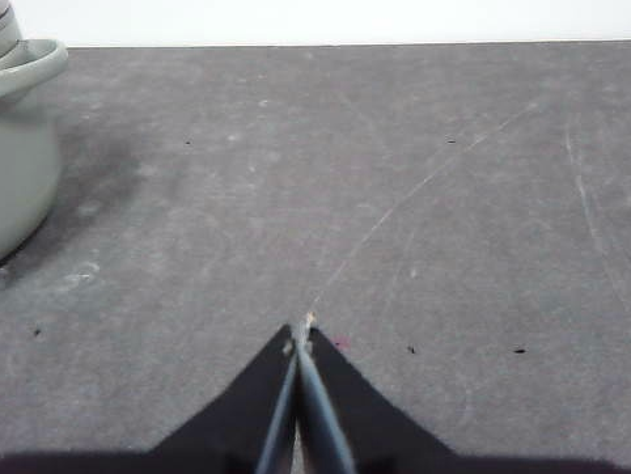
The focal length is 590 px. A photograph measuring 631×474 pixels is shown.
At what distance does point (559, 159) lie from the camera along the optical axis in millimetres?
467

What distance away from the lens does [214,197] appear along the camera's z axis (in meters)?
0.429

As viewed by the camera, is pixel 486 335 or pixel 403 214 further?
pixel 403 214

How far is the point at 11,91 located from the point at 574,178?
37.5cm

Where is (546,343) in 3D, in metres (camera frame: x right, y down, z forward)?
(0.115, 0.053, 0.301)

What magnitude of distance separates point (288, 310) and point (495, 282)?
120 mm

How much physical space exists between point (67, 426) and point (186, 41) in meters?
0.590

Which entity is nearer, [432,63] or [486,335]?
[486,335]

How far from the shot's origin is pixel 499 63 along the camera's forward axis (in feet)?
2.180

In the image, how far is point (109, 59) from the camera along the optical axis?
2.321 feet

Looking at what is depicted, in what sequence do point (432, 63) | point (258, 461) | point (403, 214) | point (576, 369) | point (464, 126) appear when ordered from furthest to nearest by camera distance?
point (432, 63) → point (464, 126) → point (403, 214) → point (576, 369) → point (258, 461)

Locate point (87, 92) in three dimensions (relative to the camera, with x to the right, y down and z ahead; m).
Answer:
(-0.242, -0.153, 0.617)

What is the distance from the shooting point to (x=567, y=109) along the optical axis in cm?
55.1

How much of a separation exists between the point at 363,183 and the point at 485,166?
0.320 ft

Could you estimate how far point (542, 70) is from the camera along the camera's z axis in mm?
639

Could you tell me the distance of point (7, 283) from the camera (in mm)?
347

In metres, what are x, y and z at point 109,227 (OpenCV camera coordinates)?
(-0.140, -0.007, 0.398)

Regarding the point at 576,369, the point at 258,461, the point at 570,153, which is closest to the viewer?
the point at 258,461

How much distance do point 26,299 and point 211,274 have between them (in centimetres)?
10.5

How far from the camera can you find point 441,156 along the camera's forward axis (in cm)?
47.6

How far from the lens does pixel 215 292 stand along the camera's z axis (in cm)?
33.8

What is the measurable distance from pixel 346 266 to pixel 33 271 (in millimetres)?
190

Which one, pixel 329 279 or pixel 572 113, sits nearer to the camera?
pixel 329 279
